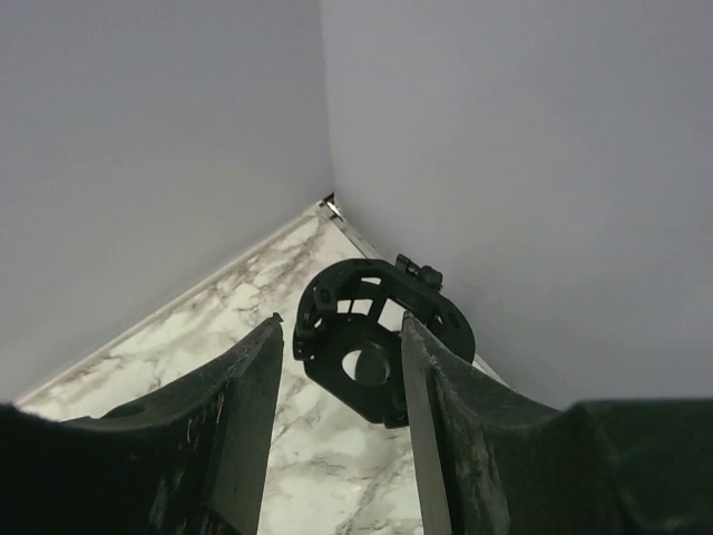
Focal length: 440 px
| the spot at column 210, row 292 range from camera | 60.0 cm |
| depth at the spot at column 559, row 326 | 42.6 cm |
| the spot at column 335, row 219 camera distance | 66.7 cm |
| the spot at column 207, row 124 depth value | 44.1 cm |
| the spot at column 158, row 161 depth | 43.3 cm |
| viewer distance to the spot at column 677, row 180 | 25.7 cm |
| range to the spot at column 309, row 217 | 66.0 cm |
